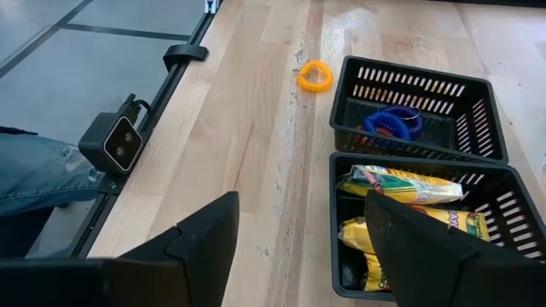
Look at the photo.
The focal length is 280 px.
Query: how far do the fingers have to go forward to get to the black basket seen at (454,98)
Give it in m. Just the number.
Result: 0.220
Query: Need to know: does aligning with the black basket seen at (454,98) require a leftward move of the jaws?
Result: nope
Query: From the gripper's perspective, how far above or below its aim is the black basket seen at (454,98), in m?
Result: up by 0.006
